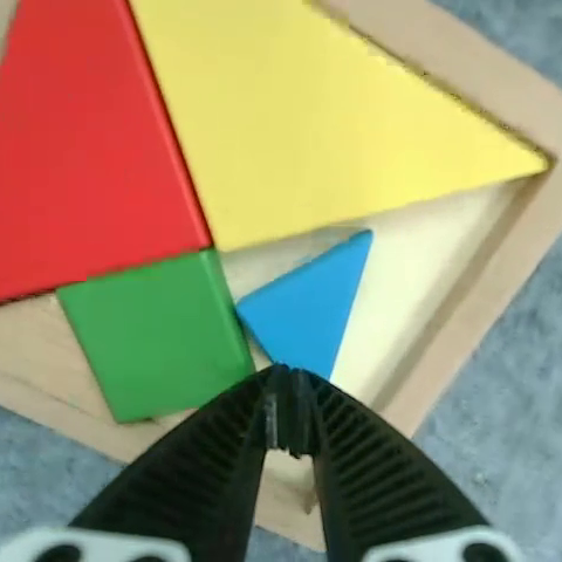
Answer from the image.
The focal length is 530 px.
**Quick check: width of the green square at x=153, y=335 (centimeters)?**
About 3.6 centimeters

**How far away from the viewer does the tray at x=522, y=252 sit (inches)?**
About 4.5 inches

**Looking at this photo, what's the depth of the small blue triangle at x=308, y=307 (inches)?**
About 4.7 inches

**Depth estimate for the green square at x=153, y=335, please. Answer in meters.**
About 0.119 meters

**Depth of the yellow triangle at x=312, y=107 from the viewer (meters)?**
About 0.102 meters

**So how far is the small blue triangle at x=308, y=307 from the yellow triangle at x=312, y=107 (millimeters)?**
About 43 millimeters

